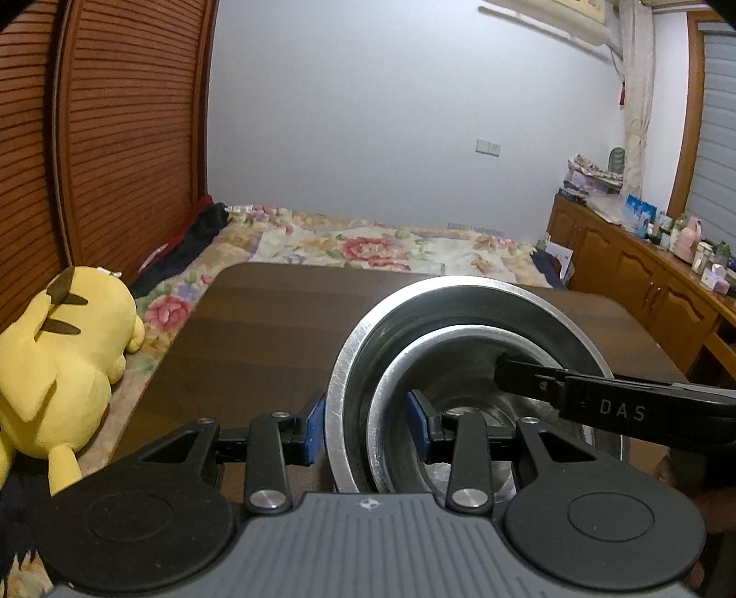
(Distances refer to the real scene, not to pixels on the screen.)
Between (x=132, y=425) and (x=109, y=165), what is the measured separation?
755mm

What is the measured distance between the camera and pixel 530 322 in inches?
8.03

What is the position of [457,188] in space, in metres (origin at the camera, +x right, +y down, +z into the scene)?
(0.546, -0.846, 2.049)

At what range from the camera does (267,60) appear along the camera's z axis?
60.32 inches

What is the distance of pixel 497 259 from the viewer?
1.329 metres

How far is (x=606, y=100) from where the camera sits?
5.317 ft

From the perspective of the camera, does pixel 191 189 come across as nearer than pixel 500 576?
No

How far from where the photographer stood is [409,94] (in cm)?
171.1

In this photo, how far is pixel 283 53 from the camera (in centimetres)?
151.5

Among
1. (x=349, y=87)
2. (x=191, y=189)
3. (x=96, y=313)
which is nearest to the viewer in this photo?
(x=96, y=313)

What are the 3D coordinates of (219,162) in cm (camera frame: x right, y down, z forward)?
(-97.8, -100.8, 186.0)

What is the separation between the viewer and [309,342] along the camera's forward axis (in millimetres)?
338

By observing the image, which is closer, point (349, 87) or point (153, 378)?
point (153, 378)

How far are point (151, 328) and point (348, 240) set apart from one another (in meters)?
0.827

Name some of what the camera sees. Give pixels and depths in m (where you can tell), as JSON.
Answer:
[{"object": "small bowl", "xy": [460, 332], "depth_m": 0.198}, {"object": "wooden cabinet", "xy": [644, 281], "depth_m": 1.224}, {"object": "large bowl", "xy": [460, 286], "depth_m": 0.197}, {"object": "floral cover", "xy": [368, 244], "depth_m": 1.275}, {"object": "dark wooden table", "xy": [276, 331], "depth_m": 0.345}, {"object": "yellow plush toy", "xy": [60, 368]}]

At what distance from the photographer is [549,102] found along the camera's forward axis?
5.568ft

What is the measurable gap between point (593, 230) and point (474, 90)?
1.104 meters

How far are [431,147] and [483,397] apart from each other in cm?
204.8
